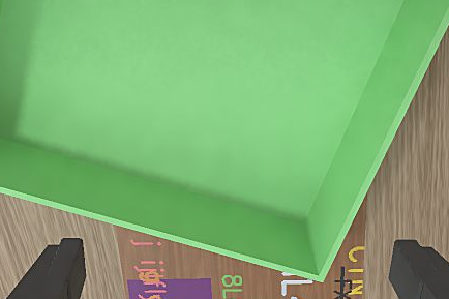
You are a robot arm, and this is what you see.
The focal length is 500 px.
Query: If the gripper moves 100 millimetres in the direction it points, is it still short of the bin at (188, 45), or not? Yes or no?
Result: Yes
Query: In this image, is the point at (169, 83) less than 110 millimetres from the tips of the fingers? Yes or no?
Result: No
Query: Follow the gripper's pointing line: does it get within 9.7 millimetres of the bin? Yes or no?
Result: No
